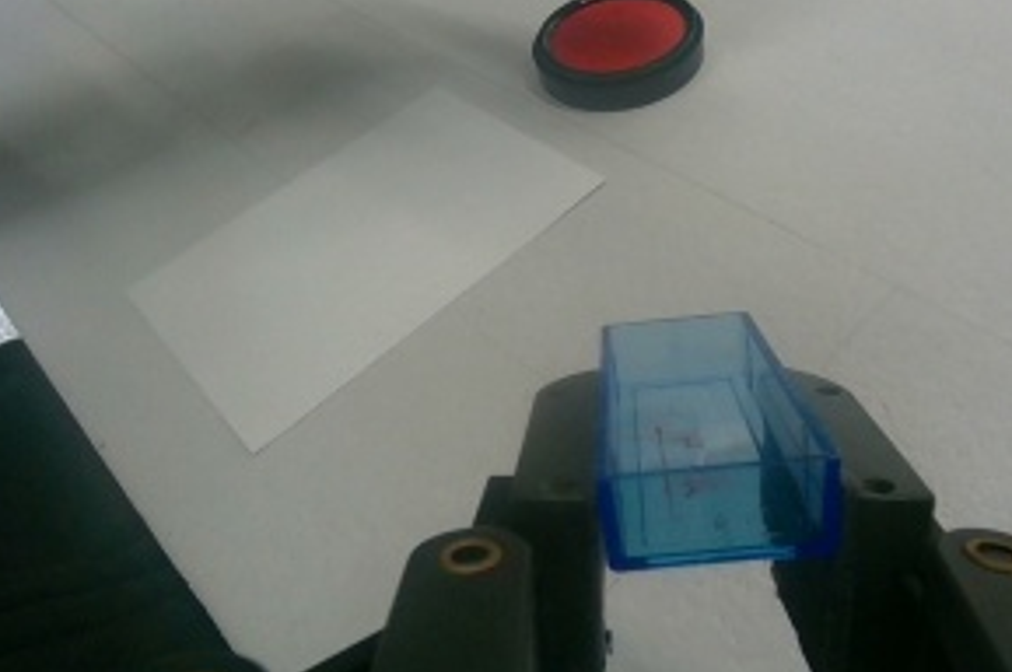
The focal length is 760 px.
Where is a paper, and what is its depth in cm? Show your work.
Pixel: (313, 281)
Edge pixels: (193, 372), (508, 127)
Span in the image = sqrt((508 - 193)^2 + (372 - 127)^2) = 399 px
Real span: about 14.5 cm
Distance from the camera = focal length * real span / span in the image = 760 * 14.5 / 399 = 27.6 cm
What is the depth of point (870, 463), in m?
0.08
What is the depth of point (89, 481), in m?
0.23
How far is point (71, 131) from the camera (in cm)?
34.4
